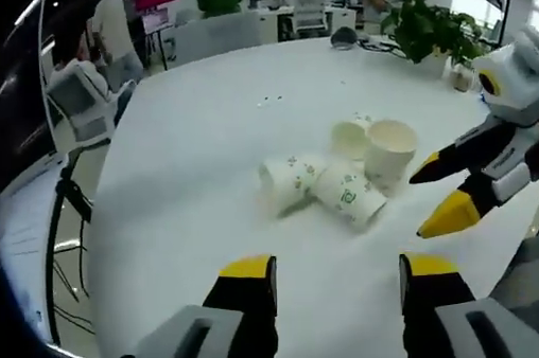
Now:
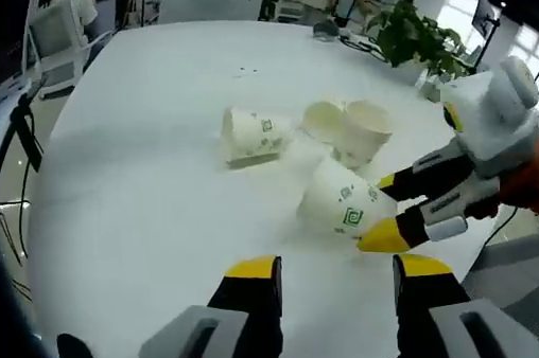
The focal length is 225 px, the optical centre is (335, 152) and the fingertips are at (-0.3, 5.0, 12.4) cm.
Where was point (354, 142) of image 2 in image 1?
[380, 161]
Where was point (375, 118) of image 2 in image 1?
[398, 137]
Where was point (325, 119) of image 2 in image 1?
[353, 136]
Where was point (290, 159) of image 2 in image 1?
[323, 184]
